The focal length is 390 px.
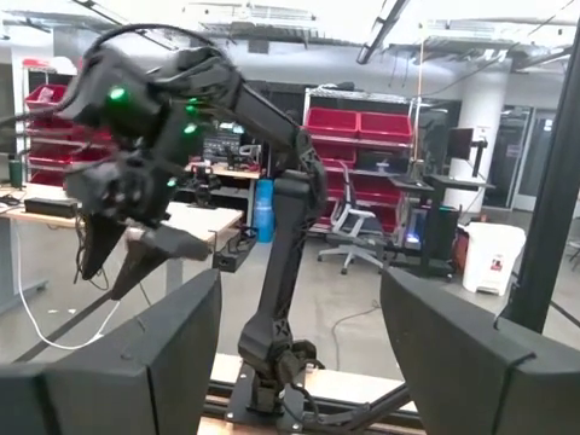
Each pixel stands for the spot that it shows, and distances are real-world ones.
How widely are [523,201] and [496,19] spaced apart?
2107 mm

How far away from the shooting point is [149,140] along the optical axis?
1.266ft

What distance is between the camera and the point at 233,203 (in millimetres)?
4476

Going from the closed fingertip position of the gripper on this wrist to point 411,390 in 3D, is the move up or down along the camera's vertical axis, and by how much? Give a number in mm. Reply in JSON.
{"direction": "down", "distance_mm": 20}

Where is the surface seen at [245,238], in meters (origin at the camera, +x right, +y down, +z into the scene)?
(-0.284, 0.135, 2.481)

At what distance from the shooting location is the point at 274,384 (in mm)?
632

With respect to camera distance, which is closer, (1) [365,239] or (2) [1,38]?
(1) [365,239]

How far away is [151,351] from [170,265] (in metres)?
2.311

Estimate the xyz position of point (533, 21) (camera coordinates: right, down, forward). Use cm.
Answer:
(260.2, -210.4, 431.4)

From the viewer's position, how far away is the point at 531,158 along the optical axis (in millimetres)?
4847

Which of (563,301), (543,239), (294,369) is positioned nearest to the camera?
(543,239)

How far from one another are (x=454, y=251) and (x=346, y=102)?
6.774ft

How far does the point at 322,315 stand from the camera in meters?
2.962

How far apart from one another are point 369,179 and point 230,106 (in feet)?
13.117

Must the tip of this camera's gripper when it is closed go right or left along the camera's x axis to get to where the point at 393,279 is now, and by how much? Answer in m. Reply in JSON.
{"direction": "right", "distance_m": 0.022}

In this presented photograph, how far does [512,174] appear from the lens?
4.863 m

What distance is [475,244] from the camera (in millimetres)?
3569

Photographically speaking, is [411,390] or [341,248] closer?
[411,390]

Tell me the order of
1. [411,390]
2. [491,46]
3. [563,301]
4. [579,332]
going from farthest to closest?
[491,46], [563,301], [579,332], [411,390]

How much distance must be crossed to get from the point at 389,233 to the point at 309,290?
4.467 ft

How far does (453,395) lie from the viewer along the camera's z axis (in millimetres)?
75

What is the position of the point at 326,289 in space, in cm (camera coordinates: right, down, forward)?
(31.8, 63.4, 346.1)

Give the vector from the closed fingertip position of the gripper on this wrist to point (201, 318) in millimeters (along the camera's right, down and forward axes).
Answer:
(-23, 1, -28)

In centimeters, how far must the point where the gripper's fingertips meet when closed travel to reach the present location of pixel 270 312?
51.1

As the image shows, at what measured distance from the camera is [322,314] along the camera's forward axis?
9.790 ft

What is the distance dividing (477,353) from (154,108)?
1.215 ft

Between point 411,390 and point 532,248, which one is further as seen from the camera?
point 532,248
